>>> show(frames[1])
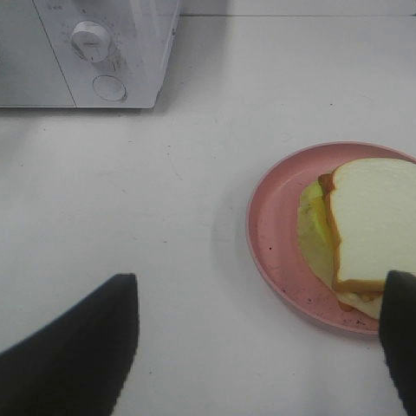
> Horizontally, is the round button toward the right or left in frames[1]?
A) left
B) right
A
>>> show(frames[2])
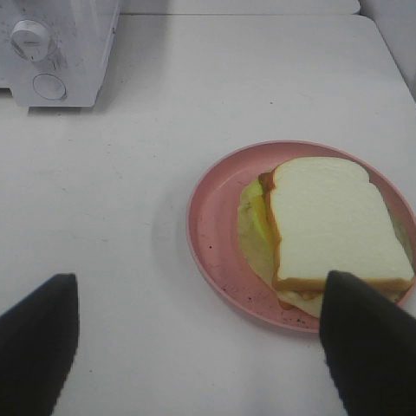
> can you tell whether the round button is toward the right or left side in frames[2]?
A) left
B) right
A
